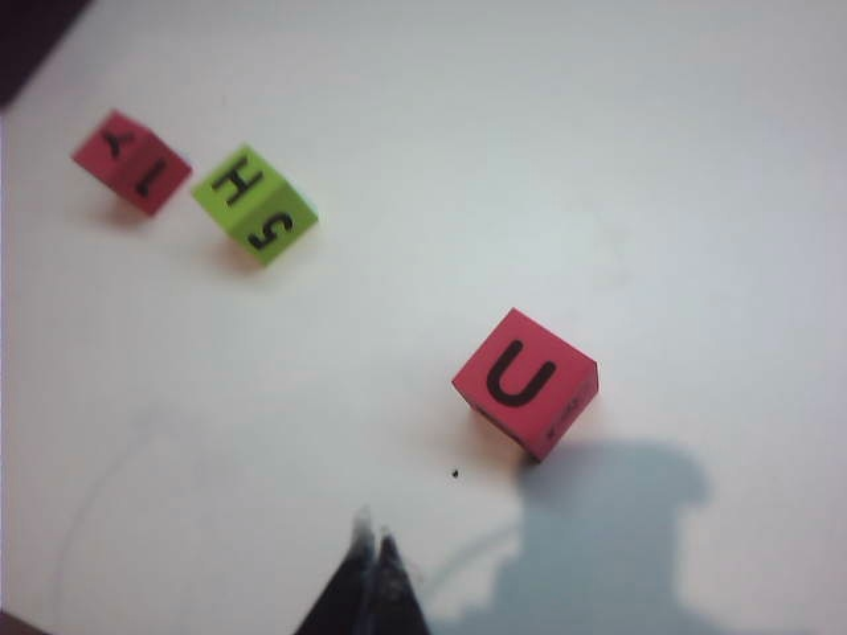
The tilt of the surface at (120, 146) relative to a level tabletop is 3°.
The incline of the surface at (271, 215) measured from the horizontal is 89°.
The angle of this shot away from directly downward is 29°.
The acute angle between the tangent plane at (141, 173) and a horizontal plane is 88°.
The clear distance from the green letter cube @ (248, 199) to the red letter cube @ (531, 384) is 17.2 cm.
